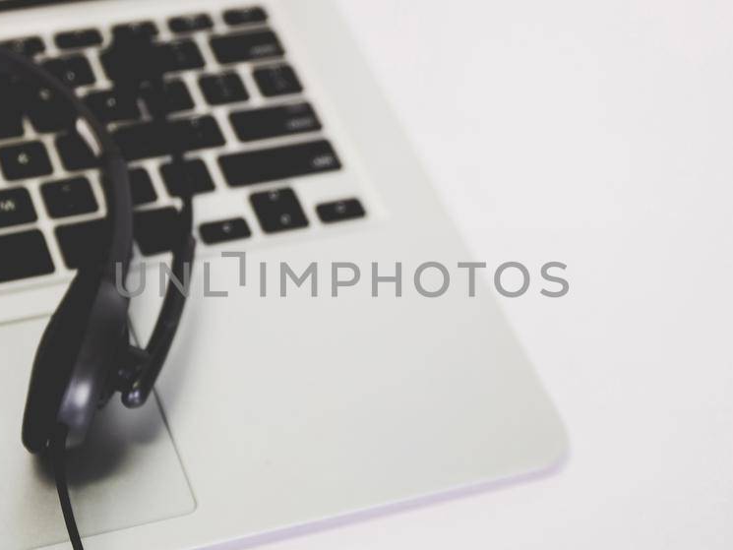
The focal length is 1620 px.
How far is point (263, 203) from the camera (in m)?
0.520
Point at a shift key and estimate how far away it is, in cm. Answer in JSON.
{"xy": [277, 162], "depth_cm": 53.0}
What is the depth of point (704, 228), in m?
0.574
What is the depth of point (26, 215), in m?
0.500
